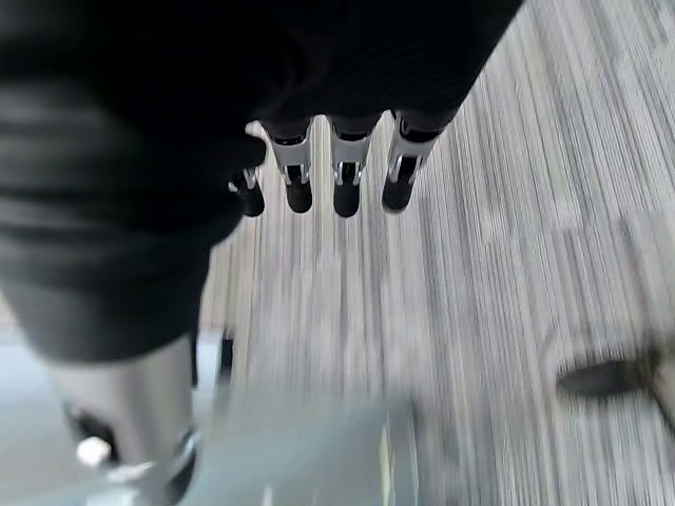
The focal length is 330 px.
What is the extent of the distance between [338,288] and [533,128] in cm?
43.2

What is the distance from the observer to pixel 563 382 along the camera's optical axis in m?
0.470

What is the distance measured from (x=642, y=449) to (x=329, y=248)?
56.4cm

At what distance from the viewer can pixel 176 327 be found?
66mm

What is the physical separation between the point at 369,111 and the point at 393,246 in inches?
22.62

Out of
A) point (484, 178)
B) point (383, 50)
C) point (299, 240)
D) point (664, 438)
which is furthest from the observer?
point (299, 240)

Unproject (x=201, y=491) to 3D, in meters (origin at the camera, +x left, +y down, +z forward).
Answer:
(0.096, 0.180, 0.272)

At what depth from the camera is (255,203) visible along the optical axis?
0.148 meters

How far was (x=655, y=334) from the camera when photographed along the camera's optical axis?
424mm

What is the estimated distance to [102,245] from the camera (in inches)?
2.02

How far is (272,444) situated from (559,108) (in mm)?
619

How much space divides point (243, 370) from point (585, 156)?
2.546 ft

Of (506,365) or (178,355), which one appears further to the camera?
(506,365)

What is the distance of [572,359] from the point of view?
18.42 inches

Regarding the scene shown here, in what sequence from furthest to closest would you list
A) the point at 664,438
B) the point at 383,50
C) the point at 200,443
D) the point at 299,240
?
the point at 299,240
the point at 664,438
the point at 200,443
the point at 383,50

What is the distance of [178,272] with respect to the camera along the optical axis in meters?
0.060

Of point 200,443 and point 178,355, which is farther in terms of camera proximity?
point 200,443

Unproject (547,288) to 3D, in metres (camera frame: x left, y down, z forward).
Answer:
(-0.334, 0.028, 0.494)

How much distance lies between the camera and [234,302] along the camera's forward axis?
0.855 m

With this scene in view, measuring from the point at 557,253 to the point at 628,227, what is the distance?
87 mm

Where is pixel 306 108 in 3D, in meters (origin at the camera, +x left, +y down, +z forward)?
(0.003, -0.036, 0.075)

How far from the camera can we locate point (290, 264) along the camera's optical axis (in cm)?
77.6

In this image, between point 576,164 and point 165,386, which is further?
point 576,164
